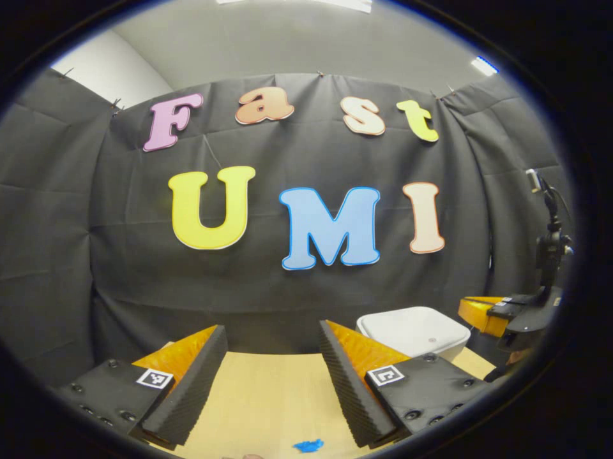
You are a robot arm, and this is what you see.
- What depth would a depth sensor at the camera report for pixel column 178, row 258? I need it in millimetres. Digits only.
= 653
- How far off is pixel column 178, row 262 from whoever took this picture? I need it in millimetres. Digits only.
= 652
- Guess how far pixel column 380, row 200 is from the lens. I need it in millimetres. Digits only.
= 768
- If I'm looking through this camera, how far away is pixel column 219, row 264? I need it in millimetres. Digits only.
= 680
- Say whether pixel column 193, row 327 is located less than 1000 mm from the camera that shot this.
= Yes
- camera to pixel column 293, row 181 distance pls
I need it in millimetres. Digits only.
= 729
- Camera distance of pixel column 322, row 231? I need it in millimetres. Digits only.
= 726
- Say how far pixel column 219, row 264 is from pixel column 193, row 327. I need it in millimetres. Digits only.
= 333
